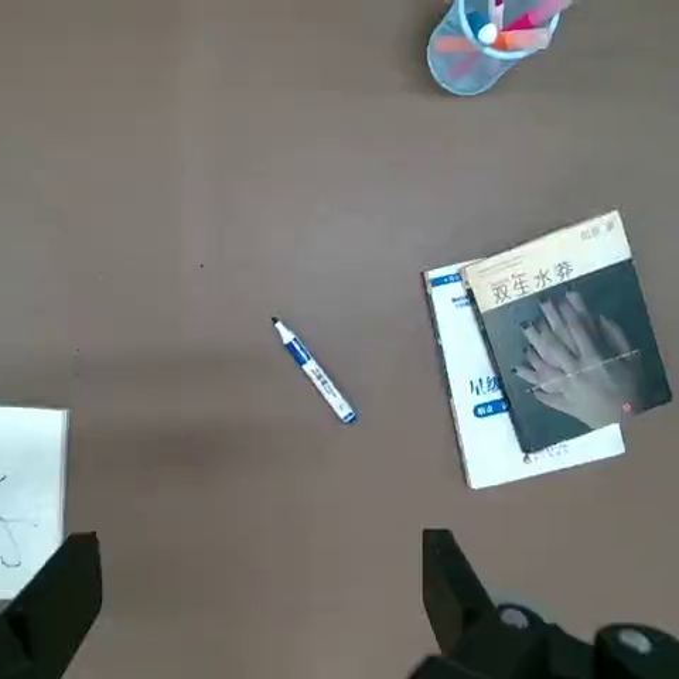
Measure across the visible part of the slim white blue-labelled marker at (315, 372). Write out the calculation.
True size ≈ 13.6 cm
Edges: (273, 317), (353, 422)
Size in the image = sqrt((353 - 273)^2 + (422 - 317)^2) = 132 px
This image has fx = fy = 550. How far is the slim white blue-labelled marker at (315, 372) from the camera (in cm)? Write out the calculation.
Depth = focal length * true size / size in the image = 550 * 13.6 / 132 = 56.7 cm
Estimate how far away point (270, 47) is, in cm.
54.9
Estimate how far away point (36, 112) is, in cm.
54.4
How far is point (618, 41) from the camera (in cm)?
56.2
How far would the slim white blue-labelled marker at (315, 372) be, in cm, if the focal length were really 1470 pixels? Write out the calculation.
Depth = focal length * true size / size in the image = 1470 * 13.6 / 132 = 151.5 cm
